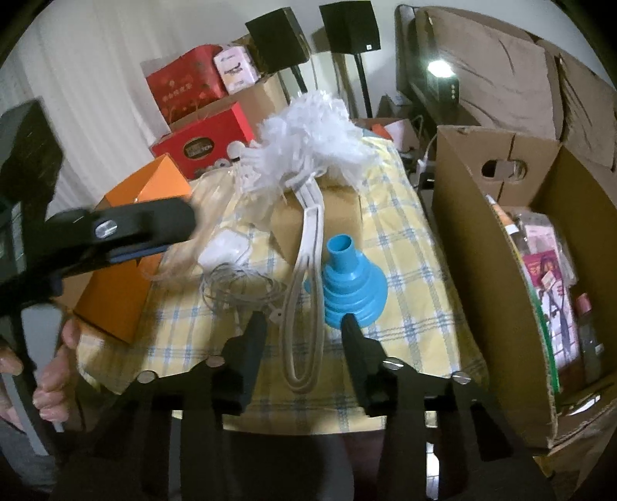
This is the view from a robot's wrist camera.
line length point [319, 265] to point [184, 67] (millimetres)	789
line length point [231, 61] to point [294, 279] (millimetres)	788
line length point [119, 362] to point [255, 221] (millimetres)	274
